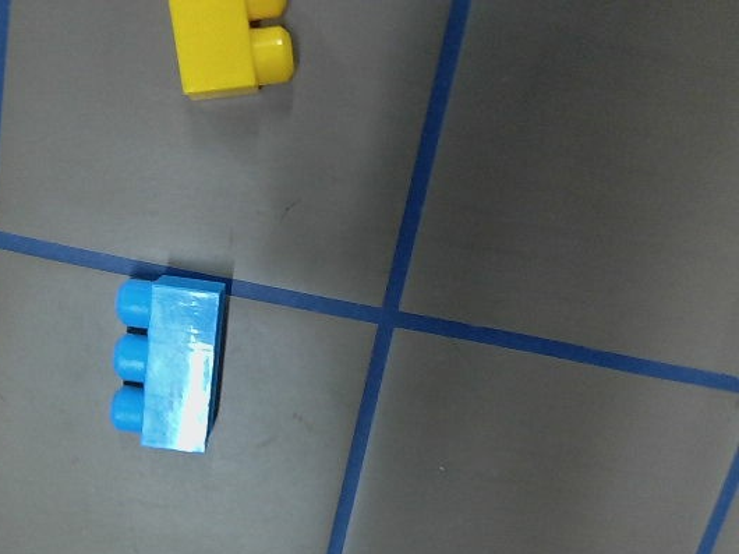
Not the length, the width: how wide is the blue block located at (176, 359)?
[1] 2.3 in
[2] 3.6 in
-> [1]
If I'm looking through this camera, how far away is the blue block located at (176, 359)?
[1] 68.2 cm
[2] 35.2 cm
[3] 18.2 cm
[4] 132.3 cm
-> [2]
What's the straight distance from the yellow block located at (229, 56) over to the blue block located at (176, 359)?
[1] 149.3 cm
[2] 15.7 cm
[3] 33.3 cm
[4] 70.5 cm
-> [2]
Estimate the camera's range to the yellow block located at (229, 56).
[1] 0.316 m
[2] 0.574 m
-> [1]
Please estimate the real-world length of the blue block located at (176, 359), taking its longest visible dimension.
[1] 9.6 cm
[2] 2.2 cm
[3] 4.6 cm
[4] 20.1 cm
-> [1]
